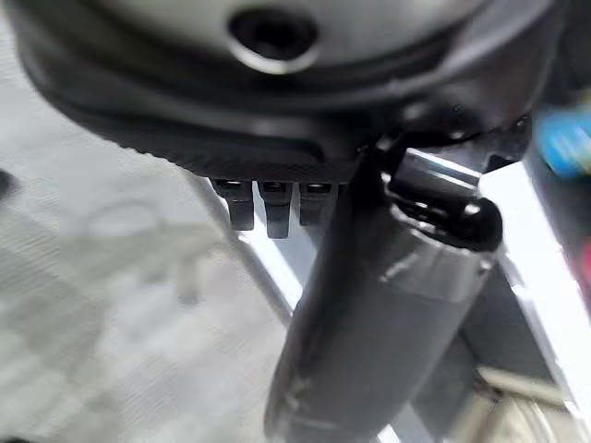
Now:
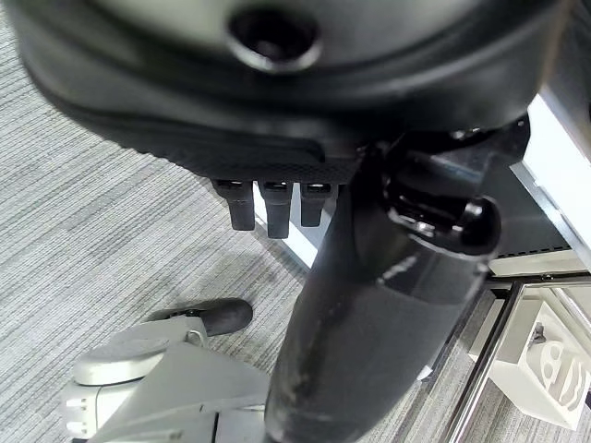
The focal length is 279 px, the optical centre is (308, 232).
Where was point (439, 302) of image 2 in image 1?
on the gripper
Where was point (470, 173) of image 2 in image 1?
on the gripper
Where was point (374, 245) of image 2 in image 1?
on the gripper
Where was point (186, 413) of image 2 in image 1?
out of view
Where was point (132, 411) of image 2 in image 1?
out of view
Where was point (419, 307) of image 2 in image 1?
on the gripper
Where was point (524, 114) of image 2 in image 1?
on the gripper
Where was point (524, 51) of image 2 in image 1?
on the gripper
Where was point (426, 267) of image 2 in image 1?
on the gripper
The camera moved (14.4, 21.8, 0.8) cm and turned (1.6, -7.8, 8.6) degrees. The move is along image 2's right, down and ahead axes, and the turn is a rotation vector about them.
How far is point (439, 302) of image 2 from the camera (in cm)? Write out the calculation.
Match in image 1: it moves with the camera, so can't triangulate
Depth ≈ 7.0 cm
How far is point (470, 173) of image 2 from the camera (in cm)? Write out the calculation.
Match in image 1: it moves with the camera, so can't triangulate
Depth ≈ 6.4 cm
